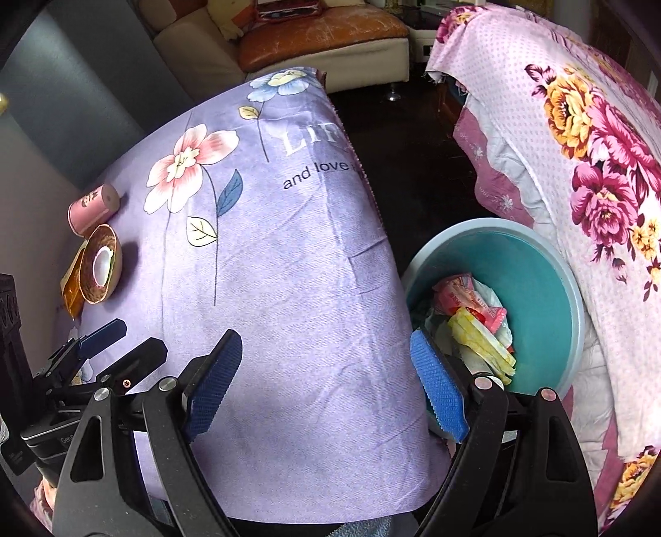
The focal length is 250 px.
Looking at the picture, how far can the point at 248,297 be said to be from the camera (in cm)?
19.9

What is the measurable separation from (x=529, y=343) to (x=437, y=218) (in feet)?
1.806

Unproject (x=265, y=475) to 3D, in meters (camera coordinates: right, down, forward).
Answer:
(-0.047, 0.162, 0.143)

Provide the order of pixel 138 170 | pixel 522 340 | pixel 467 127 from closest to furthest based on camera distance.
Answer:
1. pixel 522 340
2. pixel 138 170
3. pixel 467 127

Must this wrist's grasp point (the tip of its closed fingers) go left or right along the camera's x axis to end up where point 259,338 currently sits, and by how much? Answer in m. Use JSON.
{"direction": "left", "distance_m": 0.053}

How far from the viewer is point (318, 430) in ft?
0.499

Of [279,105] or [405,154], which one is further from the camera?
[405,154]

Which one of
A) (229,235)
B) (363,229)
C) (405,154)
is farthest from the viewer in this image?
(405,154)

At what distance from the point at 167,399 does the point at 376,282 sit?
15.2 centimetres

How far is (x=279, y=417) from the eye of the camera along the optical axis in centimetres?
16.0

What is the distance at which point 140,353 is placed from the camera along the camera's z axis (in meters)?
0.115

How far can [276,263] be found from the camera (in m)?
0.204

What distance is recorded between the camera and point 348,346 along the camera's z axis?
0.553 ft

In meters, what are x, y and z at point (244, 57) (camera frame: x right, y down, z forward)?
(-0.296, -0.760, 0.654)

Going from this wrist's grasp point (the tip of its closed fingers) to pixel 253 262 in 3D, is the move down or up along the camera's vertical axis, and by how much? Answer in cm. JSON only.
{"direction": "up", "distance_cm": 4.0}

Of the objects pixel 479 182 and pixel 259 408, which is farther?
pixel 479 182

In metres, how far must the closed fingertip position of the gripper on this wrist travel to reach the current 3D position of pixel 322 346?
0.049

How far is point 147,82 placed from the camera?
18.05 inches

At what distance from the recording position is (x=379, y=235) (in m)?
0.204

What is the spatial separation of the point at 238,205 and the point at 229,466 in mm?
242

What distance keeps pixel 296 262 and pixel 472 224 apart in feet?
0.598

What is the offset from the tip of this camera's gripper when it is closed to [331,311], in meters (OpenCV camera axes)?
(0.003, -0.004, 0.051)

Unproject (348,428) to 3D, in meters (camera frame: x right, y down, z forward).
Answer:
(0.015, 0.112, 0.148)

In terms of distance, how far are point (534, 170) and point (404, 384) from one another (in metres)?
0.410

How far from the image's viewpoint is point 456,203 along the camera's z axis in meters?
0.742

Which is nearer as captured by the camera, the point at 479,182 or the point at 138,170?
the point at 138,170

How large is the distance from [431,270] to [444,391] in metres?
0.214
